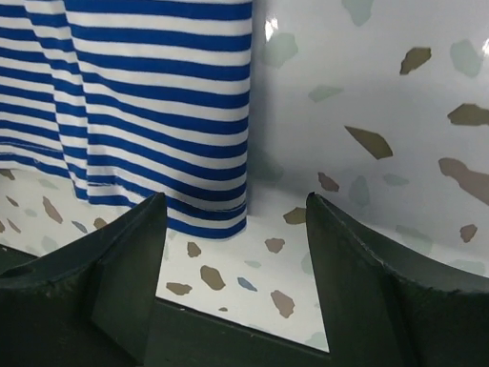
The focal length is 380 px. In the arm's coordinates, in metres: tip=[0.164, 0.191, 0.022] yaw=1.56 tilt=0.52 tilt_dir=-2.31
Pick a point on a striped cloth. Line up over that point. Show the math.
Striped cloth: at (89, 45)
Spot straight below the gripper: (237, 201)
Gap right in the image ~ -0.058 m
Gap up in the image ~ 0.057 m
Image right, in the arm's axes = (cos(yaw), sin(yaw)) = (cos(1.56), sin(1.56)) = (0.011, 1.000)
Image up, in the arm's axes = (-sin(yaw), cos(yaw)) = (-1.000, 0.011)
Move = gap right * image right + gap up * image up = -0.058 * (0.011, 1.000) + 0.057 * (-1.000, 0.011) = (-0.058, -0.057) m
New position = tip + move = (0.164, 0.191) + (-0.058, -0.057) = (0.106, 0.134) m
Distance to move = sqrt((-0.058)**2 + (-0.057)**2) = 0.081 m
Lined up before the move (within 0.02 m)? 0.081 >= 0.02, so no
